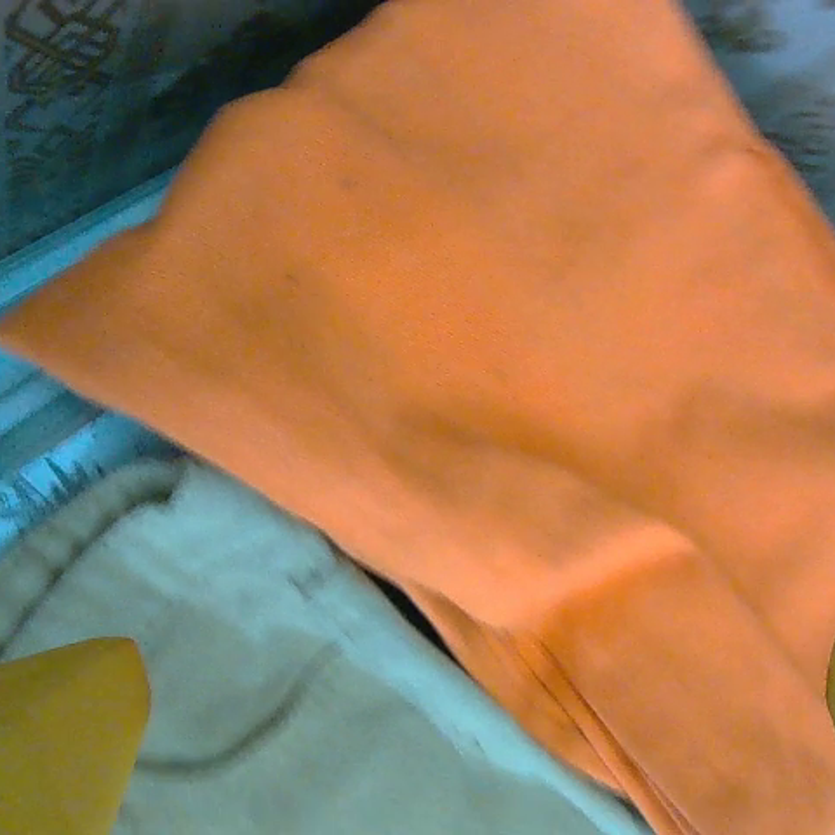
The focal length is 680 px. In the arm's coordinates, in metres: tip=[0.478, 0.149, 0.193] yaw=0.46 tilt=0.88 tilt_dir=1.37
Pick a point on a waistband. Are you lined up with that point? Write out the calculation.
Waistband: pixel (204, 696)
Where the gripper would land, going straight down: (179, 605)
Error right in the picture ≈ 0.010 m
Error up in the picture ≈ -0.031 m
Picture right, in the arm's axes = (cos(yaw), sin(yaw)) = (cos(0.46), sin(0.46)) = (0.896, 0.444)
Picture up, in the arm's axes = (-sin(yaw), cos(yaw)) = (-0.444, 0.896)
Move = error right * picture right + error up * picture up = 0.010 * (0.896, 0.444) + (-0.031) * (-0.444, 0.896) = (0.023, -0.023) m
Target = tip + move = (0.478, 0.149) + (0.023, -0.023) = (0.501, 0.126) m
Distance to move = sqrt(0.023^2 + (-0.023)^2) = 0.033 m
Lined up (within 0.02 m)? 0.033 >= 0.02, so no
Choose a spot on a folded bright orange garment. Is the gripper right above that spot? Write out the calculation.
Folded bright orange garment: pixel (500, 313)
Where the gripper would land, going straight down: (179, 605)
Error right in the picture ≈ 0.082 m
Error up in the picture ≈ 0.098 m
Picture right, in the arm's axes = (cos(yaw), sin(yaw)) = (cos(0.46), sin(0.46)) = (0.896, 0.444)
Picture up, in the arm's axes = (-sin(yaw), cos(yaw)) = (-0.444, 0.896)
Move = error right * picture right + error up * picture up = 0.082 * (0.896, 0.444) + 0.098 * (-0.444, 0.896) = (0.030, 0.124) m
Target = tip + move = (0.478, 0.149) + (0.030, 0.124) = (0.508, 0.273) m
Distance to move = sqrt(0.030^2 + 0.124^2) = 0.128 m
Lined up (within 0.02 m)? 0.128 >= 0.02, so no
